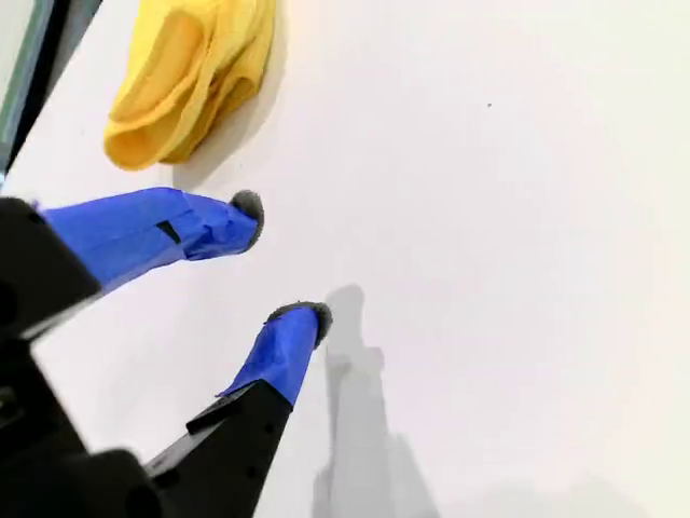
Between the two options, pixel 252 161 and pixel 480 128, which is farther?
pixel 252 161

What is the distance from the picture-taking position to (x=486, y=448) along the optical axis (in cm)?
12.6

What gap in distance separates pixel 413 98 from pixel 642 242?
8.7cm

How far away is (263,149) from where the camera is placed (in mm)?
216

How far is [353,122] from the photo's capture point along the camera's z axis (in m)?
0.18

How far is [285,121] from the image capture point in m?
0.21

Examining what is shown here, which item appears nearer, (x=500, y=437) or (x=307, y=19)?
(x=500, y=437)

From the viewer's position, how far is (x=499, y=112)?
0.15 metres

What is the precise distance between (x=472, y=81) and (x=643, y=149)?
5.6 centimetres

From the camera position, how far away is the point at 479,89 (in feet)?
0.50

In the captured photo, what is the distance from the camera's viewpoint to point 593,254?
12.1cm

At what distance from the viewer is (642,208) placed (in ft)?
0.38

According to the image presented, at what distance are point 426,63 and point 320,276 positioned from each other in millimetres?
83

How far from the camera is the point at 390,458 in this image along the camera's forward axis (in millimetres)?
142

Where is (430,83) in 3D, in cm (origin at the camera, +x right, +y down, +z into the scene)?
(2.8, -5.9, 16.5)

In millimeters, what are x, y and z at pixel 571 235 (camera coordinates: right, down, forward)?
(57, -6, 126)

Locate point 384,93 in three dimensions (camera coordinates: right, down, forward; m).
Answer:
(0.013, -0.060, 0.178)

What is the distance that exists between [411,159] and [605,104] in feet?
0.19

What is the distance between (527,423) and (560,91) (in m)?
0.09

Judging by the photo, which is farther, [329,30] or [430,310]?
[329,30]

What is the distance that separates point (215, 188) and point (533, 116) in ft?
0.49
